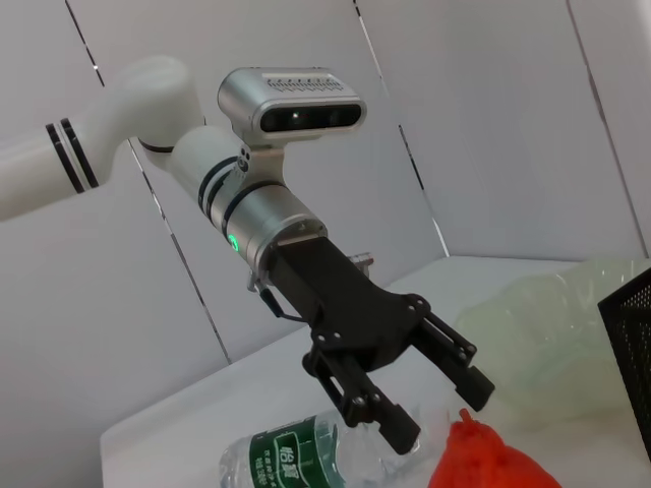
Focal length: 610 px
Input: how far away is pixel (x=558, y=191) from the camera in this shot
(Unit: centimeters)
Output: 75 centimeters
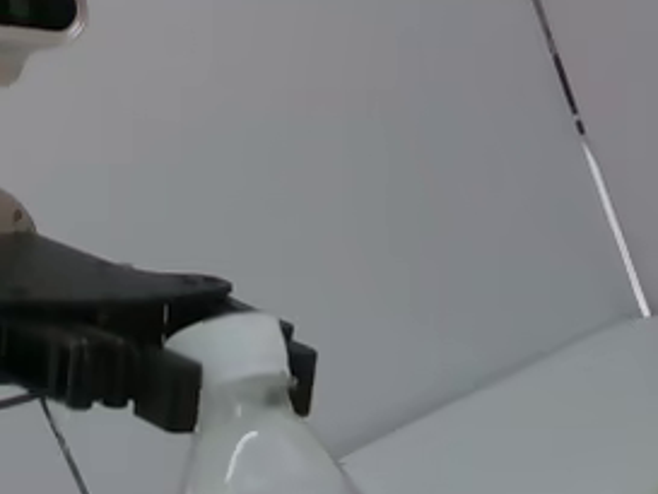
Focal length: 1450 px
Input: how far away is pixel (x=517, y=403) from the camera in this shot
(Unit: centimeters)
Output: 93 centimeters
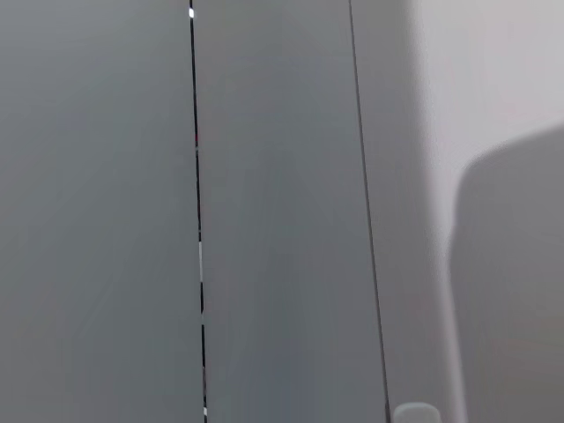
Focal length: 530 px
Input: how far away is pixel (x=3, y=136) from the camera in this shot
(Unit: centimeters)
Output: 63 centimeters
